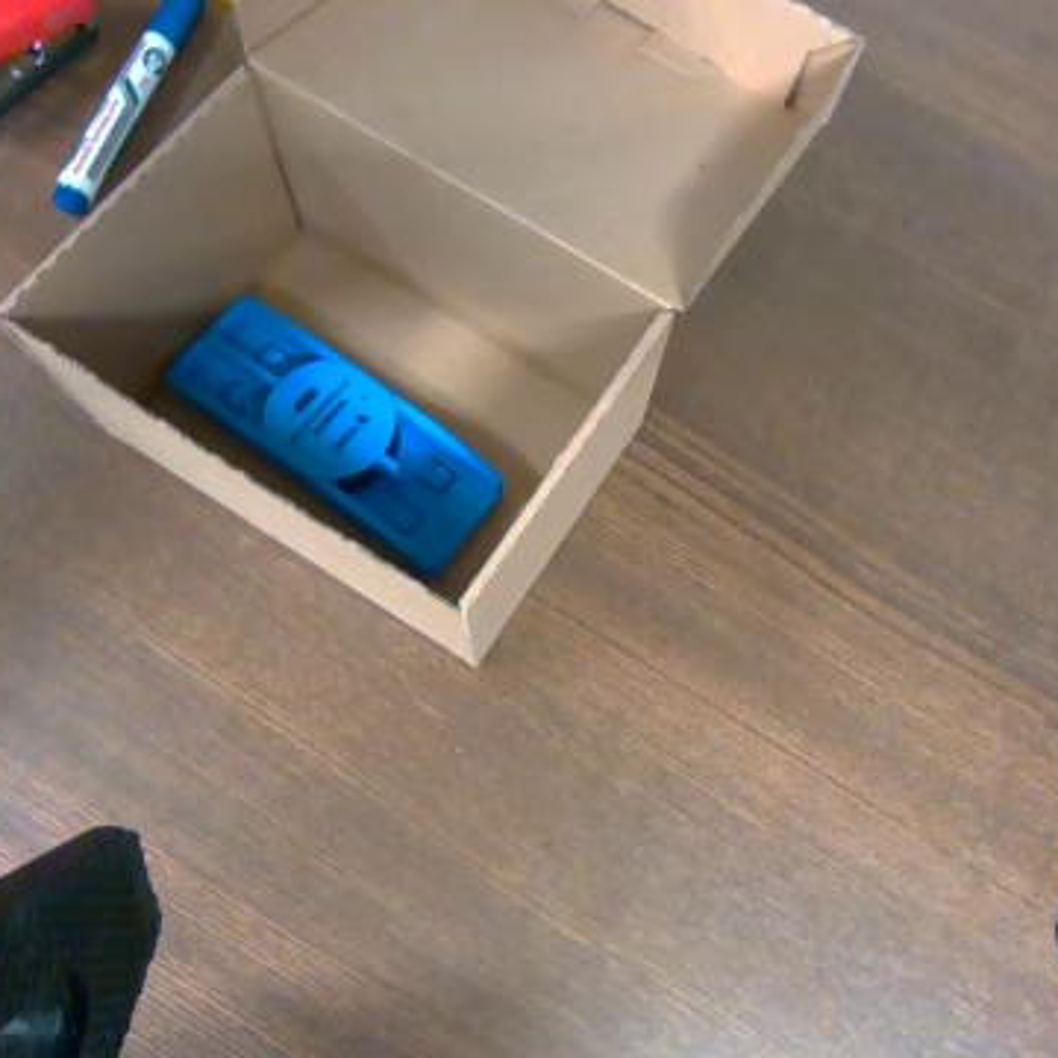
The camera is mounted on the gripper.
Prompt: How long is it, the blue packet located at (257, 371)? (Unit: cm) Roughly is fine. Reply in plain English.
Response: Physically, the blue packet located at (257, 371) is about 15 cm in length.

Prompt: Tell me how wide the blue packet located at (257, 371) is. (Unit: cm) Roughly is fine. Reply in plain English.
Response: The width across the blue packet located at (257, 371) works out to 5 cm.

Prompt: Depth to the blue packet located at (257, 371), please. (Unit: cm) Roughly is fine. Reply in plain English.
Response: The picture puts the blue packet located at (257, 371) at a depth of 40 cm.

